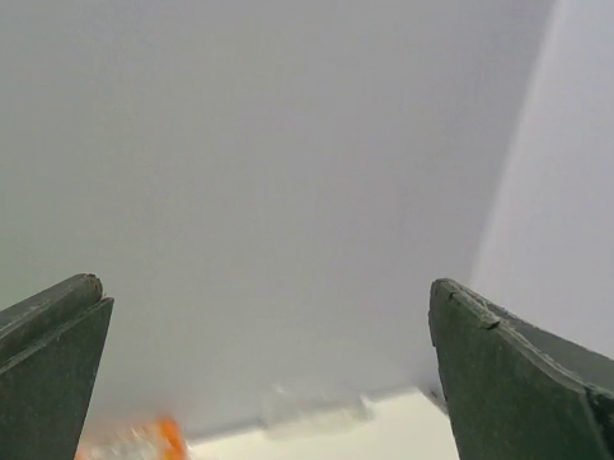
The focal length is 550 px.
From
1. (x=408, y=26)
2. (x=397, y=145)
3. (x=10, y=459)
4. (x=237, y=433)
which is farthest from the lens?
(x=237, y=433)

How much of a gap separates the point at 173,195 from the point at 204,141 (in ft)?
0.250

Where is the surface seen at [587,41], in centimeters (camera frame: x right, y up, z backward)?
(41.3, 27.8, -82.0)

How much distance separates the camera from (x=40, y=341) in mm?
107

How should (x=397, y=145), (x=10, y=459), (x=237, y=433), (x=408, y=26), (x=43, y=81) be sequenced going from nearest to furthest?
(x=10, y=459) → (x=43, y=81) → (x=408, y=26) → (x=397, y=145) → (x=237, y=433)

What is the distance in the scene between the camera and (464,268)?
39.38 inches

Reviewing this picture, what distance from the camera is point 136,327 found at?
72.5 centimetres

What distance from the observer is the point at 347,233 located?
0.832m

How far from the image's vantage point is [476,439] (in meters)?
0.113

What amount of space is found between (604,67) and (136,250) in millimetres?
702

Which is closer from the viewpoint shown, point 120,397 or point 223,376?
point 120,397

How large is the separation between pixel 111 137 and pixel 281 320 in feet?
1.261

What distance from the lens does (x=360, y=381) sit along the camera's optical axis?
3.251 ft

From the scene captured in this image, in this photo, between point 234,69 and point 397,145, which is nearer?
point 234,69

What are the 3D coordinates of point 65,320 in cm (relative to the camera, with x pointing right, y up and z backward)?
(-5.3, -2.0, -11.9)

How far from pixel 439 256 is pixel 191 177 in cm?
47.6

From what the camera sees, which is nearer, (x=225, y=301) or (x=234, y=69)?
(x=234, y=69)

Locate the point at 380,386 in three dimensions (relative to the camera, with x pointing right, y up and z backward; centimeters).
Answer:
(13.5, -29.0, -102.7)

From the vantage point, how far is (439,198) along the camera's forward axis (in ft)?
2.944

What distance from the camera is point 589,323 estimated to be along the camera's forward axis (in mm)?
843

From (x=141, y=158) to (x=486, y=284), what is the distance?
663 millimetres

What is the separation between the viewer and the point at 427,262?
94.6 cm

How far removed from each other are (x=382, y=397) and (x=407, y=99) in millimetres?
559
